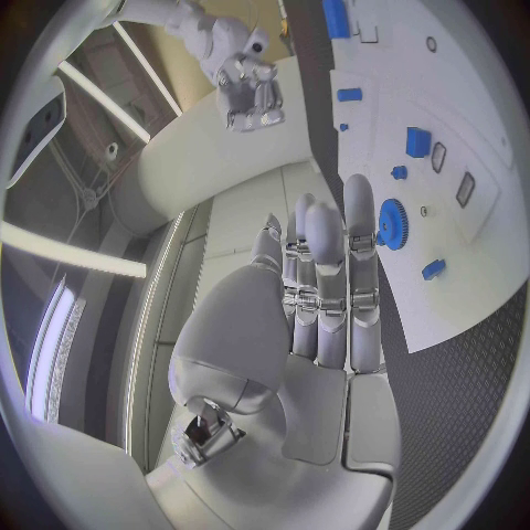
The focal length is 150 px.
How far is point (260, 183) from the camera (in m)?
1.408
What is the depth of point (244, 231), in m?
1.229
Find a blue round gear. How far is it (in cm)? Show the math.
Position in the image: (392, 218)
Edges: (393, 199), (393, 250)
Apparent size = 250 - 199 = 51 px
Actual size ≈ 5.6 cm
Distance from the camera = focal length · actual size / apparent size = 150 · 5.6 / 51 = 16.5 cm
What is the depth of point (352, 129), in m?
0.194
